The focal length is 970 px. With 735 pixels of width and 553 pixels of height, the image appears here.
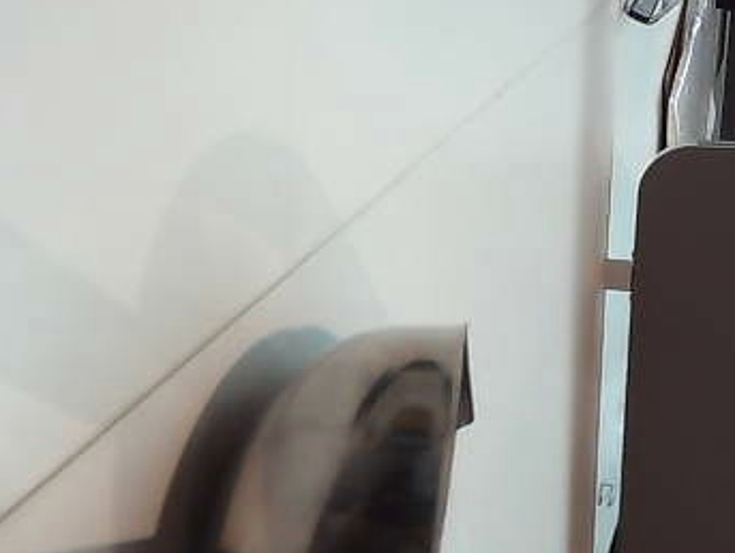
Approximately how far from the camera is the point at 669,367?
2.407ft

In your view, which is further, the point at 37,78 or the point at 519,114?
the point at 519,114

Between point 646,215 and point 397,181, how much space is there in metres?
0.42

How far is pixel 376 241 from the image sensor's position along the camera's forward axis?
30.9 centimetres

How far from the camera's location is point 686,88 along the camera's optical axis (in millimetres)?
957

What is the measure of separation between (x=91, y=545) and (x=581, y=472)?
24.18 inches

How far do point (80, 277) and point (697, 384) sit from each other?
0.63 meters

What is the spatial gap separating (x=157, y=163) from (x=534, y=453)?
0.43m

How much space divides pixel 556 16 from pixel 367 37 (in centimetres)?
24.7

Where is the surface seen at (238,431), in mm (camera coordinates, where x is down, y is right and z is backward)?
(38, -32, -236)

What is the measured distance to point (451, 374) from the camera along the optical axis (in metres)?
0.21

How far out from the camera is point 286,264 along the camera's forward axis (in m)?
0.25

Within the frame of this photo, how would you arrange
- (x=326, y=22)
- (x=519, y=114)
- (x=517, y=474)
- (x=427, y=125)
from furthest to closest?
(x=517, y=474) → (x=519, y=114) → (x=427, y=125) → (x=326, y=22)

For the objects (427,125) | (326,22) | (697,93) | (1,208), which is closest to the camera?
(1,208)

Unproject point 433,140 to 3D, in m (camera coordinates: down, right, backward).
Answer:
(-0.048, 0.024, -0.352)

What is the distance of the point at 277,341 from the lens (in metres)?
0.25

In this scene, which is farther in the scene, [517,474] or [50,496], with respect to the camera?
[517,474]

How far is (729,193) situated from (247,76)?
0.53 metres

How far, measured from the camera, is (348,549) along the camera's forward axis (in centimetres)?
18.4

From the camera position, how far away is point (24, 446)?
0.537 ft

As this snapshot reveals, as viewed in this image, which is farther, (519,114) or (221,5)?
(519,114)

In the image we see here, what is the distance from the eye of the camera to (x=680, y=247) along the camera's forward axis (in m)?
0.70

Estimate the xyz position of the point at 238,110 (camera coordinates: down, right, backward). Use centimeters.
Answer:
(-3.8, -2.9, -22.2)
